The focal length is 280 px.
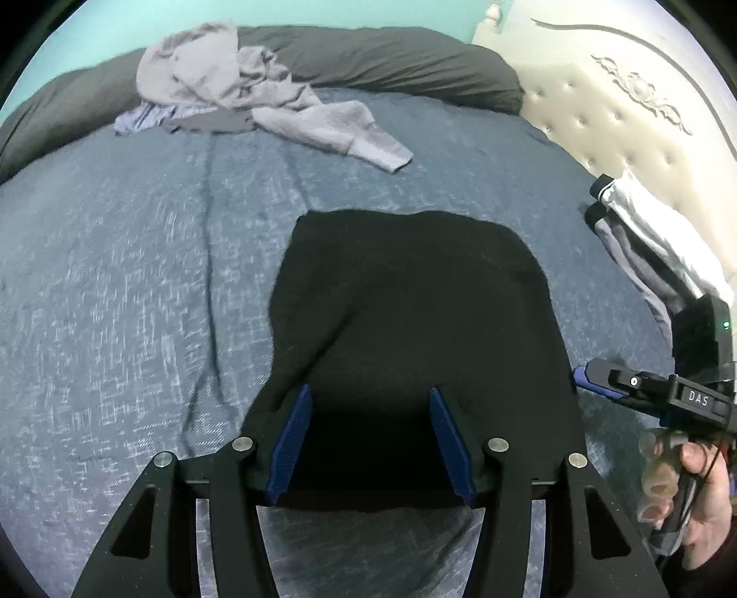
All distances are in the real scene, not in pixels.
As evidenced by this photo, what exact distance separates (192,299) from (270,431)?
165 mm

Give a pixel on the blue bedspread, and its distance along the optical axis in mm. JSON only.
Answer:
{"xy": [138, 276], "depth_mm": 190}

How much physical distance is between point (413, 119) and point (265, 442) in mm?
654

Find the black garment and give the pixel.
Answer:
[415,299]

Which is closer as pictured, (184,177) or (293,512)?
(293,512)

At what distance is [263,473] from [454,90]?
36.43 inches

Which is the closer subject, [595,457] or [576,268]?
[595,457]

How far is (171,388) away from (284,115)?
1.364 feet

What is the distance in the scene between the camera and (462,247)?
0.649ft

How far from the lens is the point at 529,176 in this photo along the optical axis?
49.0 centimetres

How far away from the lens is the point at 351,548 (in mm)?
134

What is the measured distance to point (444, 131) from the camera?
0.514m

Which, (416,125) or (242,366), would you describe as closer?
(242,366)

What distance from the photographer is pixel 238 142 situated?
13.43 inches

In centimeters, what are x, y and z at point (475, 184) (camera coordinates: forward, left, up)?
(40.3, -16.9, 21.0)

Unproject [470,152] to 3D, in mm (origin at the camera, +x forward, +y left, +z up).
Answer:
(479, -202, 324)

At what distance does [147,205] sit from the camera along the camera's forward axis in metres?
0.235

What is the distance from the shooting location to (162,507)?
4.3 cm

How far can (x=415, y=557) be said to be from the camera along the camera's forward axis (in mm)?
136
